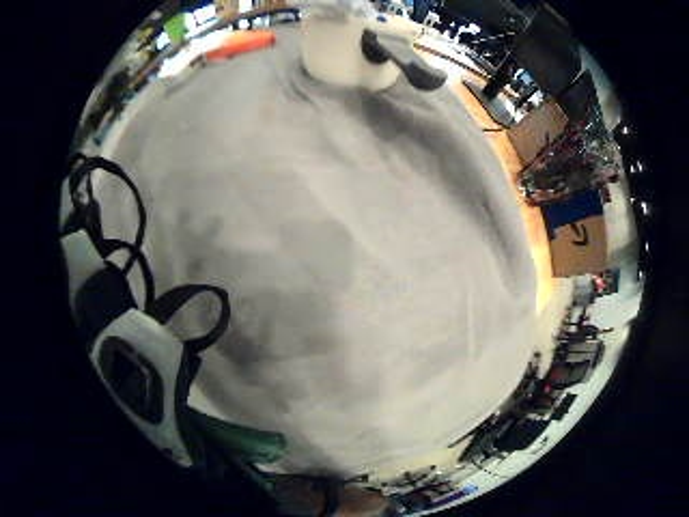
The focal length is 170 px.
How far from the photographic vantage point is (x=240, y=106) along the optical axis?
5.13 inches

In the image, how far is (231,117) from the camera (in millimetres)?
126

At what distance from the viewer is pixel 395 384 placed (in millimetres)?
111
